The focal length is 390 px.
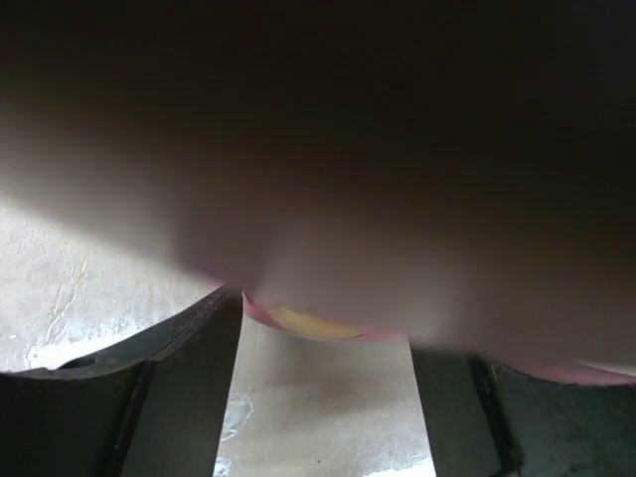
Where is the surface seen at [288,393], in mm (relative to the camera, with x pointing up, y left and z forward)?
(-70, 18, 184)

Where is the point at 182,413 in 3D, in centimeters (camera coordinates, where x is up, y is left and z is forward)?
(-4.0, 3.4, 9.1)

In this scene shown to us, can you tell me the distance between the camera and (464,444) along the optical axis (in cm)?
8.9

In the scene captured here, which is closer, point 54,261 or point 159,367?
point 159,367

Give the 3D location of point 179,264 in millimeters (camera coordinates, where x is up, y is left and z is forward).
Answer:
(-10, 73, 193)

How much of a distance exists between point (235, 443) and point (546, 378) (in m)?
0.15

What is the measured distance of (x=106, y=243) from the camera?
193mm

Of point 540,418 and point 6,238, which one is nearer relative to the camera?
point 540,418

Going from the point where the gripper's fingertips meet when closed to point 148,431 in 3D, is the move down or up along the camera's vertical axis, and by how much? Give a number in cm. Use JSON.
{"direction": "down", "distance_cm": 1.8}

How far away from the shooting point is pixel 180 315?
0.11 meters

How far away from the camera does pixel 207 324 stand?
10.7 cm

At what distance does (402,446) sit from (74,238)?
0.19 meters

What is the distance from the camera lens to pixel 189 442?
0.10 m

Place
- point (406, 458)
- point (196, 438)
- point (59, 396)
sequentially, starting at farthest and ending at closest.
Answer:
point (406, 458)
point (196, 438)
point (59, 396)

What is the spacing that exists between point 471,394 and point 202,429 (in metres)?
0.07

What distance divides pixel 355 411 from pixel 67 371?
14.2 cm

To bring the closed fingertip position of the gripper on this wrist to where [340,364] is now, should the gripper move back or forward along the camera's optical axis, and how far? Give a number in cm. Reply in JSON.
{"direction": "forward", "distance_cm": 4.1}

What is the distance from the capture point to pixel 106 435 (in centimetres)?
6.1

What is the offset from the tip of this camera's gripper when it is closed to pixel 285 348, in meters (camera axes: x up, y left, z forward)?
(-0.032, 0.018, 0.040)

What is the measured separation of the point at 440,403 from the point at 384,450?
0.09 m

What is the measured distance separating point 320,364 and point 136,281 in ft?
0.32

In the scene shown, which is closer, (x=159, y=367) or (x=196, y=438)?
(x=159, y=367)

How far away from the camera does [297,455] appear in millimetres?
178

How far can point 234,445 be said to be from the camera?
176 mm

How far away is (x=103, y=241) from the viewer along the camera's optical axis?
0.633 feet

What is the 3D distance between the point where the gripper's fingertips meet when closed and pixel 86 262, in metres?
0.12

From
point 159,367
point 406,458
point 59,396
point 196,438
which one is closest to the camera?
point 59,396
